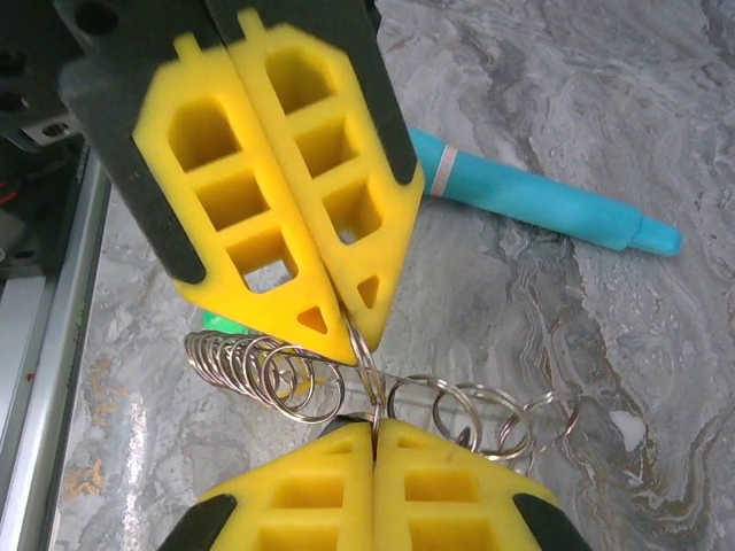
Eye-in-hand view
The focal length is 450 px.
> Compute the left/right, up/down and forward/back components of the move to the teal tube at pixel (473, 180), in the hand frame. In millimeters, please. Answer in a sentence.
The fingertips will meet the teal tube at pixel (473, 180) after a gripper-frame move of 72 millimetres right, 0 millimetres up and 236 millimetres forward.
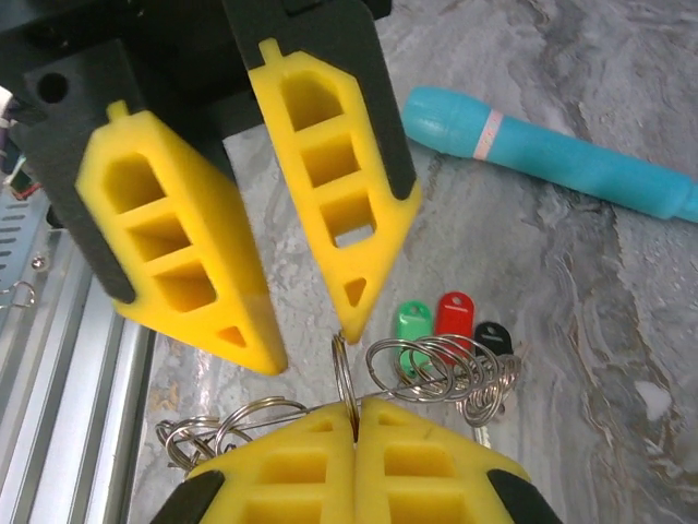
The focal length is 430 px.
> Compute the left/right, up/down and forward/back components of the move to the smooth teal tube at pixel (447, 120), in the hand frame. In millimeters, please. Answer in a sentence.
The fingertips will meet the smooth teal tube at pixel (447, 120) after a gripper-frame move of 70 millimetres right, 34 millimetres up and 253 millimetres forward.
